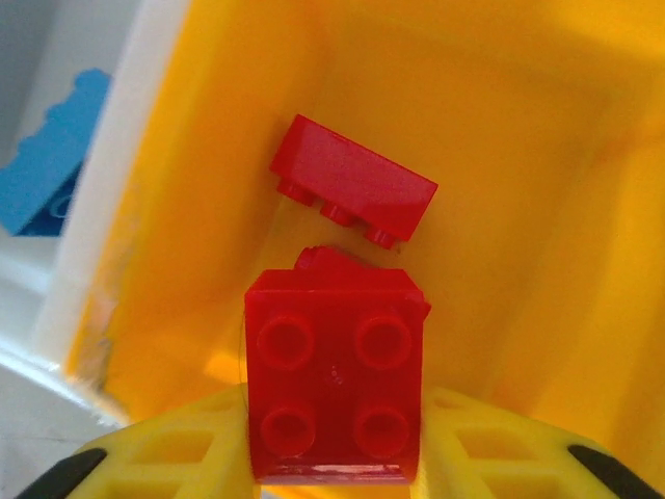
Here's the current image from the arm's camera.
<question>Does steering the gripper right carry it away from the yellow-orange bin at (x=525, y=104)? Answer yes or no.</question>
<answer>no</answer>
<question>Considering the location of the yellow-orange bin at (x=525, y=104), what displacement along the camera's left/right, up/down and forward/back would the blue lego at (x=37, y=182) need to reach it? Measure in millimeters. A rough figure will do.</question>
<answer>170 millimetres right, then 29 millimetres up, then 5 millimetres forward</answer>
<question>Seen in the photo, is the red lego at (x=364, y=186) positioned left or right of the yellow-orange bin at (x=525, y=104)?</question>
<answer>left</answer>
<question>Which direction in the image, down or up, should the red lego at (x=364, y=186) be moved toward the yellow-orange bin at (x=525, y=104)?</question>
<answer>up</answer>
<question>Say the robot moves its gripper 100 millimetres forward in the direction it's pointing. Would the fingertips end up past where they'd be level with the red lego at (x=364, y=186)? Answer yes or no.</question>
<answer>yes</answer>
